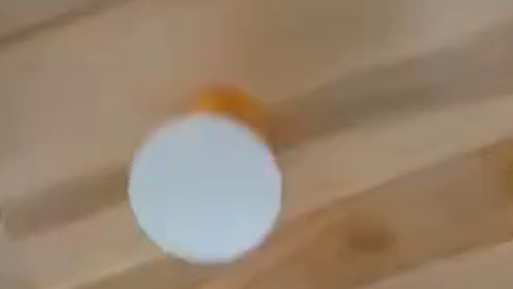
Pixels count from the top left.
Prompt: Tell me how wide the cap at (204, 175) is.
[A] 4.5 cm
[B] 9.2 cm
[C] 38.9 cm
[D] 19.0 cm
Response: [A]

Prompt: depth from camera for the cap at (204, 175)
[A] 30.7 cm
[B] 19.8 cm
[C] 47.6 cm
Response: [B]

